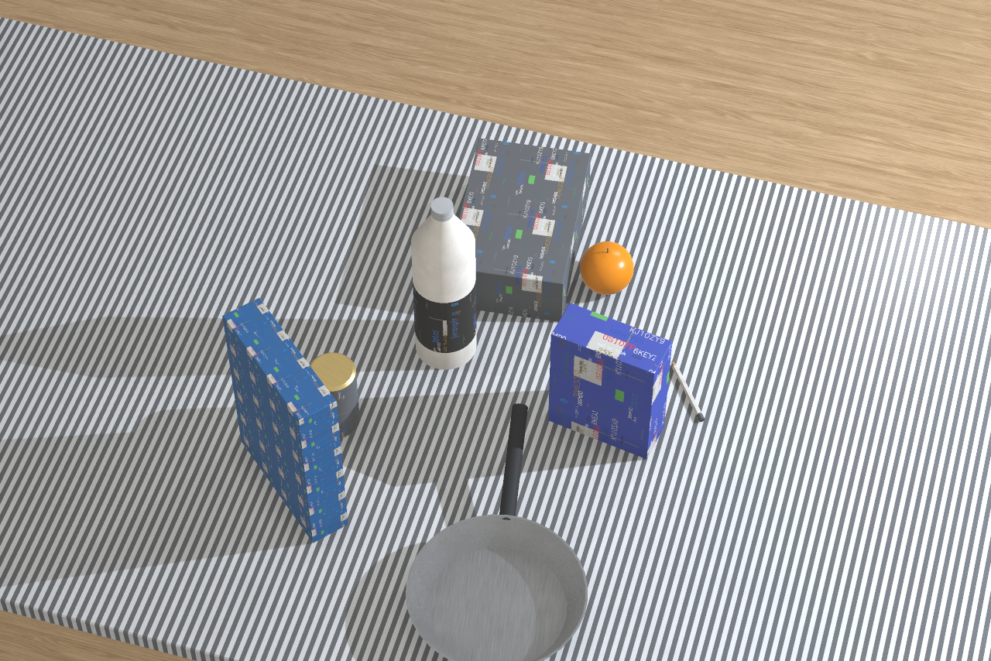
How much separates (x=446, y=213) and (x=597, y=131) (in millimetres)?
1371

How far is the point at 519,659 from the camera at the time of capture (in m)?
3.101

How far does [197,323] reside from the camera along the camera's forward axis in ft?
11.288

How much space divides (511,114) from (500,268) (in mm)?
1175

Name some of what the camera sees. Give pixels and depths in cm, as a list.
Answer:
- pencil (687, 392): 335.6 cm
- box (286, 419): 303.5 cm

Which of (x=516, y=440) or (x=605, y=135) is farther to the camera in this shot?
(x=605, y=135)

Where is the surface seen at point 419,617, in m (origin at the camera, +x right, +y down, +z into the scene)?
(-0.100, 0.377, 3.113)

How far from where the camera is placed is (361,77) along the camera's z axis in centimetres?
457.5

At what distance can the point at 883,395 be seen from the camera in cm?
336.2

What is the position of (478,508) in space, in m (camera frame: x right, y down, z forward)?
(-0.023, 0.243, 3.248)

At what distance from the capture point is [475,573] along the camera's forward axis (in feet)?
10.433

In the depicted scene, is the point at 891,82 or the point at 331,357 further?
the point at 891,82

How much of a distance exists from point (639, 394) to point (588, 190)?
0.497 metres

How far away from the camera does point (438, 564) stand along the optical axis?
10.423ft

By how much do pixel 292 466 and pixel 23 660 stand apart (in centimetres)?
90.8

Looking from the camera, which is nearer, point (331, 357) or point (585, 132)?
point (331, 357)

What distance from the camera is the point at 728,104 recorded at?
178.45 inches

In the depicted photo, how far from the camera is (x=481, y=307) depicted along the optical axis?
135.77 inches
